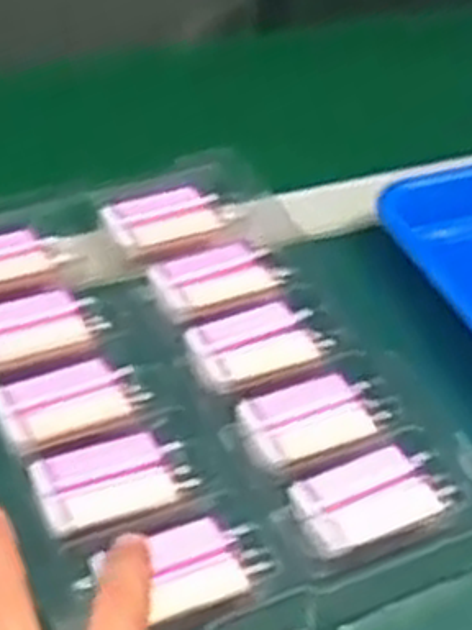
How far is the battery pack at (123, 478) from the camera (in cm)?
53.0
